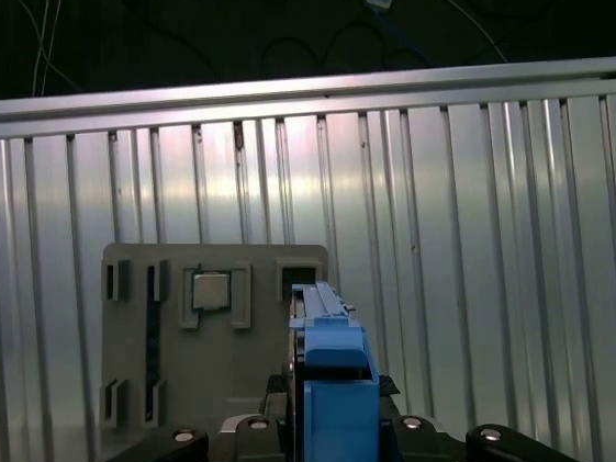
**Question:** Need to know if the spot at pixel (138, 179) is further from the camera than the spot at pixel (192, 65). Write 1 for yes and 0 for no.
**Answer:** 0

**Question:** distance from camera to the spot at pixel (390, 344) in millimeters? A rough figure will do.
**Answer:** Roughly 416 mm.

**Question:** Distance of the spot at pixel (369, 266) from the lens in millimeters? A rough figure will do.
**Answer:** Roughly 417 mm.

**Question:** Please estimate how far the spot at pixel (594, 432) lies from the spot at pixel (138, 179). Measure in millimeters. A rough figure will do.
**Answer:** Roughly 501 mm.

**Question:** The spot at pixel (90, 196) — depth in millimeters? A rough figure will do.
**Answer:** Roughly 406 mm.

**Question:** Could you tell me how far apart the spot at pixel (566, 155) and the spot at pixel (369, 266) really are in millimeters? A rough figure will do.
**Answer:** Roughly 225 mm.

